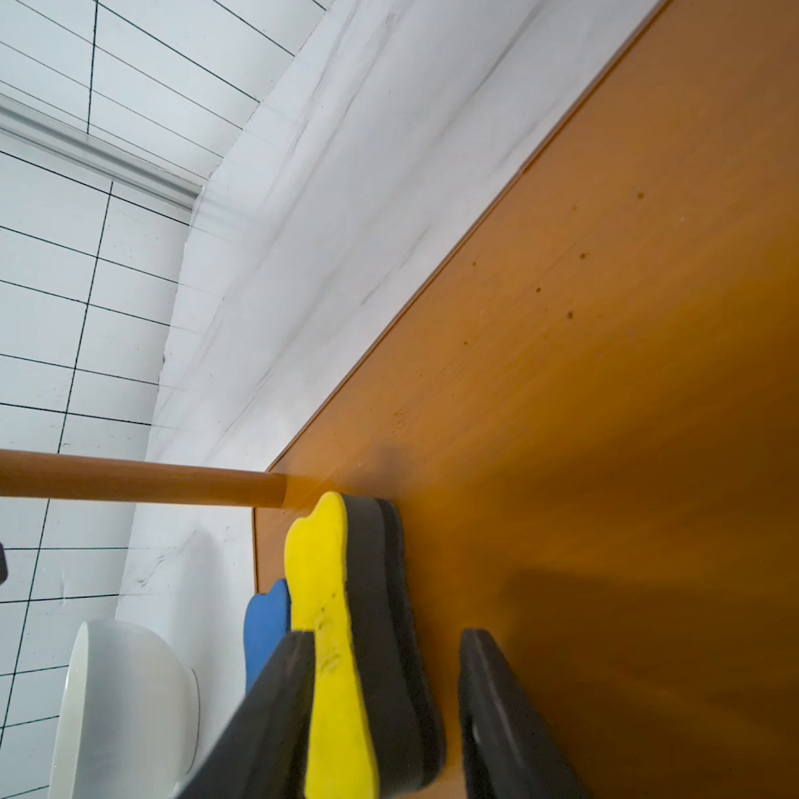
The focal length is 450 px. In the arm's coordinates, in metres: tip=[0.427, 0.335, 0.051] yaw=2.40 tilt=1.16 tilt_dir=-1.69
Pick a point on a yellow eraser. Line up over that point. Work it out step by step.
Yellow eraser: pixel (342, 739)
Where the gripper would land: (477, 647)
Offset right in the image ≈ -0.020 m
Offset up in the image ≈ -0.018 m
Image right, in the arm's axes = (cos(yaw), sin(yaw)) = (cos(2.40), sin(2.40)) = (-0.737, 0.675)
Image up, in the arm's axes = (-sin(yaw), cos(yaw)) = (-0.675, -0.737)
Move = offset right * image right + offset up * image up = -0.020 * (-0.737, 0.675) + (-0.018) * (-0.675, -0.737) = (0.027, 0.000) m
New position = tip + move = (0.427, 0.335) + (0.027, 0.000) = (0.454, 0.335) m
Length of the move = sqrt(0.027^2 + 0.000^2) = 0.027 m
Already lined up (within 0.02 m)? 0.027 >= 0.02, so no
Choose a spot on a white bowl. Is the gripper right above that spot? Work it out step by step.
White bowl: pixel (129, 706)
Where the gripper would land: (477, 647)
Offset right in the image ≈ -0.215 m
Offset up in the image ≈ -0.042 m
Image right, in the arm's axes = (cos(yaw), sin(yaw)) = (cos(2.40), sin(2.40)) = (-0.737, 0.675)
Image up, in the arm's axes = (-sin(yaw), cos(yaw)) = (-0.675, -0.737)
Move = offset right * image right + offset up * image up = -0.215 * (-0.737, 0.675) + (-0.042) * (-0.675, -0.737) = (0.187, -0.114) m
New position = tip + move = (0.427, 0.335) + (0.187, -0.114) = (0.614, 0.221) m
Length of the move = sqrt(0.187^2 + (-0.114)^2) = 0.219 m
Lined up (within 0.02 m)? 0.219 >= 0.02, so no
